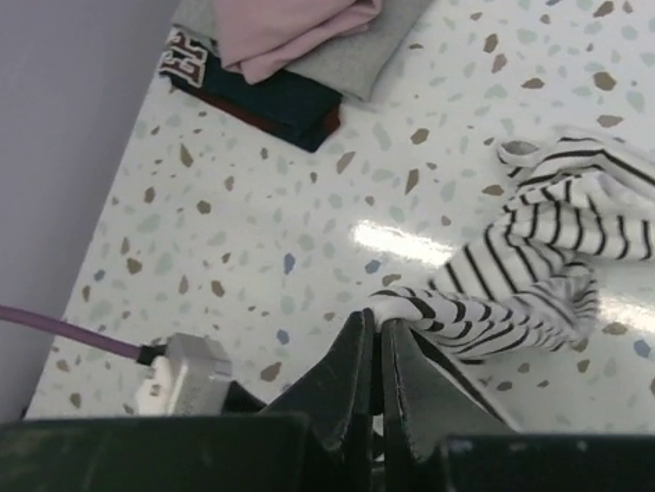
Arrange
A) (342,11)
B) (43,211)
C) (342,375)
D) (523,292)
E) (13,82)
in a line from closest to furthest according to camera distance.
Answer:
(342,375)
(523,292)
(342,11)
(13,82)
(43,211)

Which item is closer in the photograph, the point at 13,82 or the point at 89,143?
the point at 13,82

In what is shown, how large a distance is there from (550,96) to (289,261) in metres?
0.296

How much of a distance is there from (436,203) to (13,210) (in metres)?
0.449

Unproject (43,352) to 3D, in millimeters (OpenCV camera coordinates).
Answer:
(-343, 130, 694)

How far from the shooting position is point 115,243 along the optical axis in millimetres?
651

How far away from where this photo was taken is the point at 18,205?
2.034 ft

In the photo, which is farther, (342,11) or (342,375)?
(342,11)

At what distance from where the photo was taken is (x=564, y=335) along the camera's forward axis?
0.390m

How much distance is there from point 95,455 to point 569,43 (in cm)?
55.2

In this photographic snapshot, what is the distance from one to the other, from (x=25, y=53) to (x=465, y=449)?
0.663 meters

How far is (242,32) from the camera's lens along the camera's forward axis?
55.4cm

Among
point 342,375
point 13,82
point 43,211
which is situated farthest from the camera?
point 43,211

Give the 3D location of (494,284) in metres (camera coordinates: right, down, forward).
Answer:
(0.130, 0.030, 0.414)

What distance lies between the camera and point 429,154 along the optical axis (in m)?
0.522

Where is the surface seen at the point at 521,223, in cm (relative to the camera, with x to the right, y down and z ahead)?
(15.2, -1.8, 41.7)

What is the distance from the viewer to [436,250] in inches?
19.81

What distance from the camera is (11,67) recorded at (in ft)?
1.881

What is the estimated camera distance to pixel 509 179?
1.601 feet

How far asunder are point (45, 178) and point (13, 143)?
52mm

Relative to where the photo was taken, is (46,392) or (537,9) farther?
(46,392)

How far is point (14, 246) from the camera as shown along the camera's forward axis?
24.72 inches
